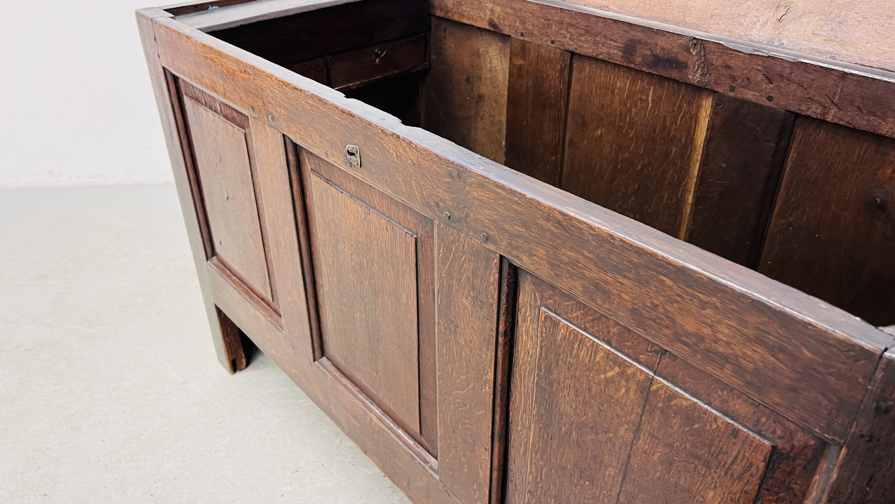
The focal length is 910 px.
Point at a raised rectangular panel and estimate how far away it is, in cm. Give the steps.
Position in the image: (374, 292)
Edge pixels: (323, 161), (433, 454)
Apparent size = sqrt((433 - 323)^2 + (454 - 161)^2) = 313 px
Physical size ≈ 47.2 cm
Depth = focal length * physical size / apparent size = 910 * 47.2 / 313 = 137.2 cm
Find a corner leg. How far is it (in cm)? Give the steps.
Position in the image: (229, 344)
Edge pixels: (220, 309), (235, 371)
Apparent size = sqrt((235 - 220)^2 + (371 - 309)^2) = 64 px
Physical size ≈ 13.6 cm
Depth = focal length * physical size / apparent size = 910 * 13.6 / 64 = 193.4 cm
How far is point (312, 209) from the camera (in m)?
1.421
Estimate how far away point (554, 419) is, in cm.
116.1
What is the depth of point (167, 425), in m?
1.801
